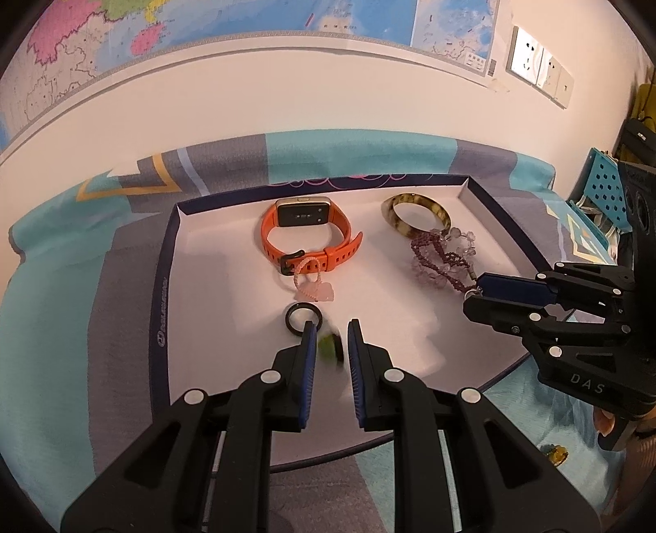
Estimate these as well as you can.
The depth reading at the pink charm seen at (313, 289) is 16.2 centimetres.
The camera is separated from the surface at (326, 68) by 20.1 centimetres.
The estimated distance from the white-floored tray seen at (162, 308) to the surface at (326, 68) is 25.7 centimetres.
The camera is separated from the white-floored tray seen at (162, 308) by 12.1 centimetres.
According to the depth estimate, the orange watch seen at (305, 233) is 19.7 centimetres from the camera.
